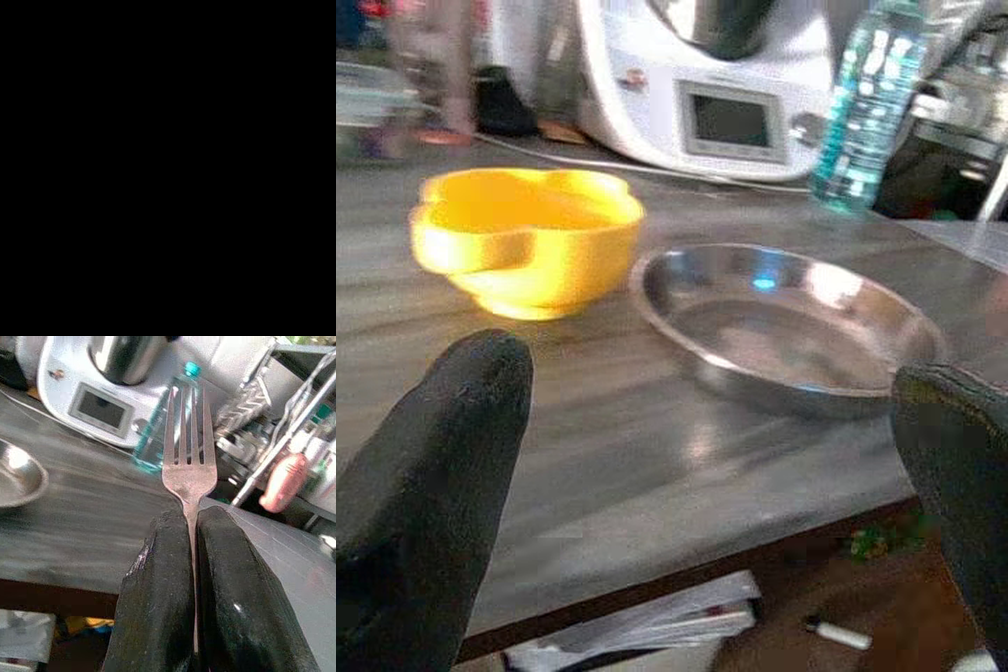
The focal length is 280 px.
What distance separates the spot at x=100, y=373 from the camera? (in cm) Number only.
61.6
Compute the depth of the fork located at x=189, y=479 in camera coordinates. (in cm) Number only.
11.7
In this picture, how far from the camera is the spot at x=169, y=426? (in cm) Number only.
14.3
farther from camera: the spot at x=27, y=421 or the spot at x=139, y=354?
spot at x=139, y=354
